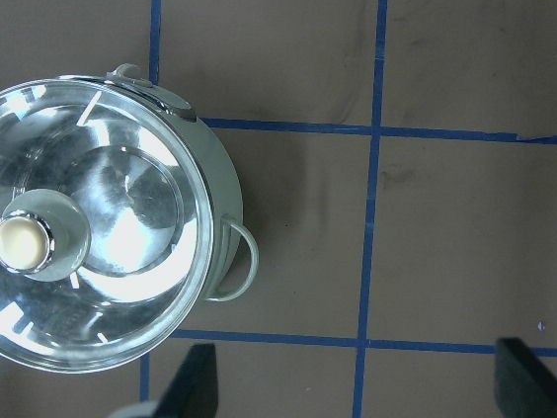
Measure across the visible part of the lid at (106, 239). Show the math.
Physical span ≈ 23.2 cm
Edge pixels: (106, 85), (106, 368)
Span in the image = 368 - 85 = 283 px
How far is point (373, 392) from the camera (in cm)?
51.1
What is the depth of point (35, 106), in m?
0.371
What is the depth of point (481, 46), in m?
0.479
